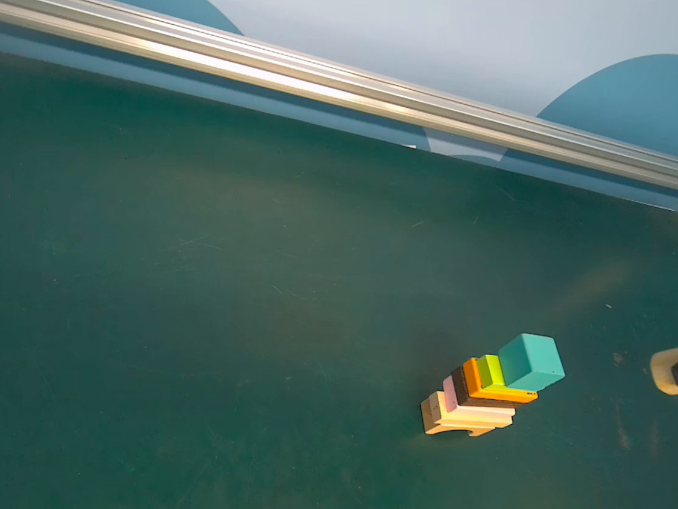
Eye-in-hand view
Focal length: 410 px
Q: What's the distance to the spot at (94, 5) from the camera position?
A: Looks like 412 millimetres.
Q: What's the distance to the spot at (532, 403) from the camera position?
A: Looks like 450 millimetres.
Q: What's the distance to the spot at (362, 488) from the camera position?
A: Looks like 333 millimetres.
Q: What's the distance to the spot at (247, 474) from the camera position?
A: Looks like 306 millimetres.
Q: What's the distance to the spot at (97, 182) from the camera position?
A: Looks like 407 millimetres.
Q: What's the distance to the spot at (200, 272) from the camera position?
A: Looks like 392 millimetres.
